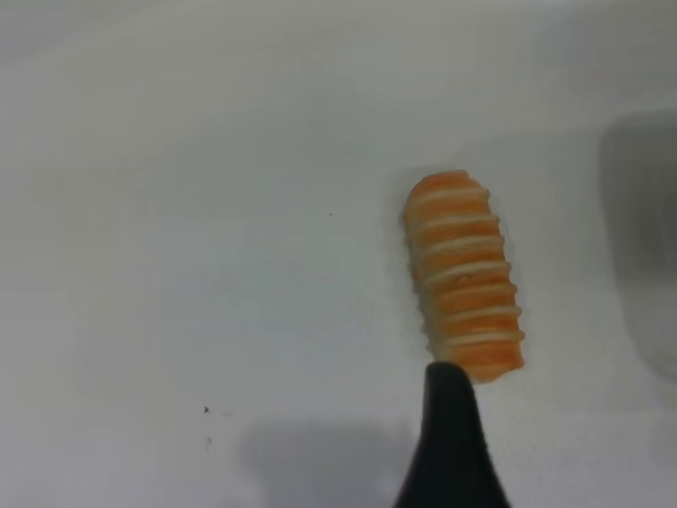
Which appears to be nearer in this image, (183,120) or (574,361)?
(574,361)

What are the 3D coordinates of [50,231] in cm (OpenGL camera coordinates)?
(-21.8, 2.2, -48.2)

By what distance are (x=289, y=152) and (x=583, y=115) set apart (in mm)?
228

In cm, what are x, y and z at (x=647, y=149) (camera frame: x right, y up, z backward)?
(22.8, 8.5, -49.4)

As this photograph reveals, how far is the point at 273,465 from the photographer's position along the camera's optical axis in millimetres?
432

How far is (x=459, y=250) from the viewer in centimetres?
43.1

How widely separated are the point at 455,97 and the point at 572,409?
0.812 ft

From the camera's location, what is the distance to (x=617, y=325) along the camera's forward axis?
45.7 cm

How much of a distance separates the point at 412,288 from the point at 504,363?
0.087 metres

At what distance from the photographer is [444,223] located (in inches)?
17.21

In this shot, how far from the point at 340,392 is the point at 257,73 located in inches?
10.20

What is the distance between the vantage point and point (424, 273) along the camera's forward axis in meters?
0.441

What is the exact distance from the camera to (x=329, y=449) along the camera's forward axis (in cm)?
43.4

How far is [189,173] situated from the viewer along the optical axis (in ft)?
1.621

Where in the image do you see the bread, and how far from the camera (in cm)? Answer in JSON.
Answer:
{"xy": [463, 278], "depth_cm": 42.5}

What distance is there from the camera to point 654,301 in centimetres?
46.1

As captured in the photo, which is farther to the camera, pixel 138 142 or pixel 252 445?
pixel 138 142

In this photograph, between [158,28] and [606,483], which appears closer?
[606,483]
